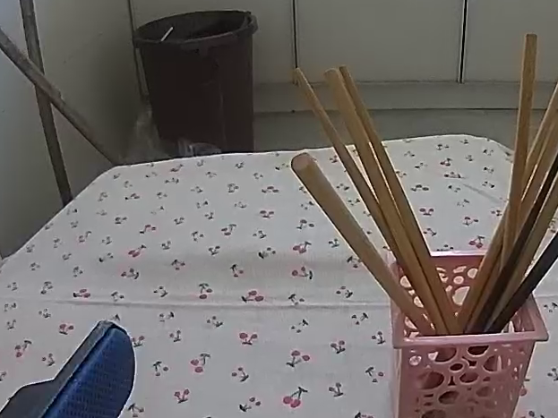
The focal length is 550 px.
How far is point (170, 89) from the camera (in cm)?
102.7
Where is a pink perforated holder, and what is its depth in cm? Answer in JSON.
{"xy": [457, 384], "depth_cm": 27.3}
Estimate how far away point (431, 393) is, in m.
0.276
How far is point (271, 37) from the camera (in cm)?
126.8
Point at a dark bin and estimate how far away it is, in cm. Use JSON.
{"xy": [198, 53], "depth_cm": 98.4}
